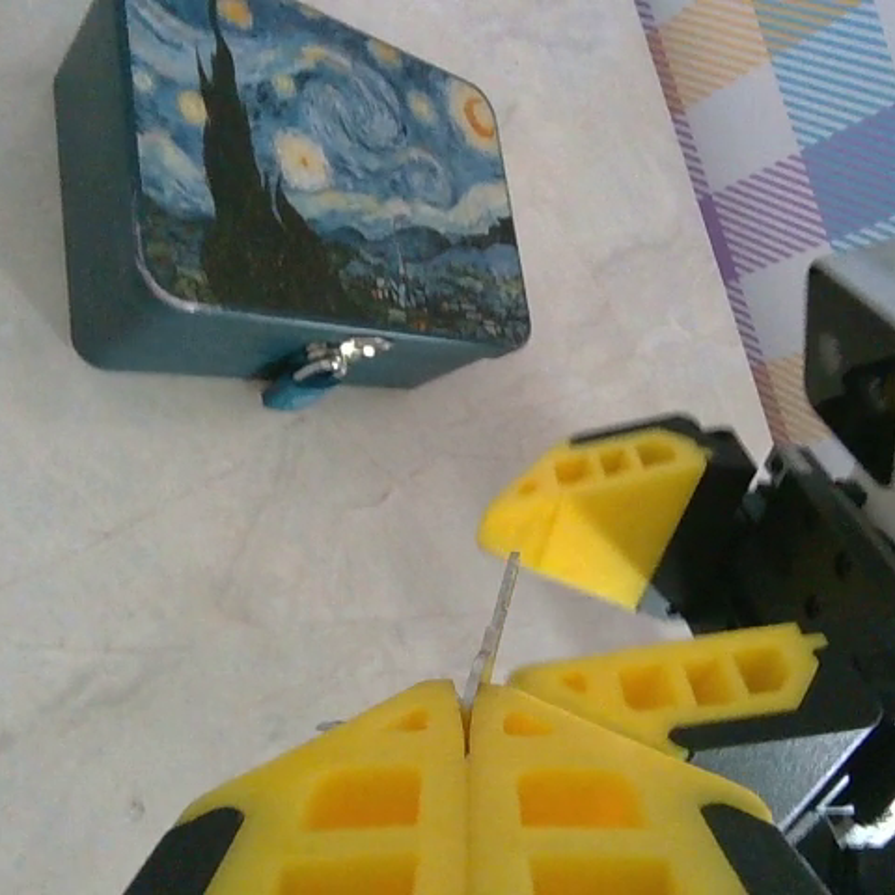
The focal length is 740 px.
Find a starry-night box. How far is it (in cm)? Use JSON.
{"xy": [284, 185], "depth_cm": 25.1}
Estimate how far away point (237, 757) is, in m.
0.274
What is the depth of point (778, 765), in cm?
13.9
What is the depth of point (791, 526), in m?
0.194
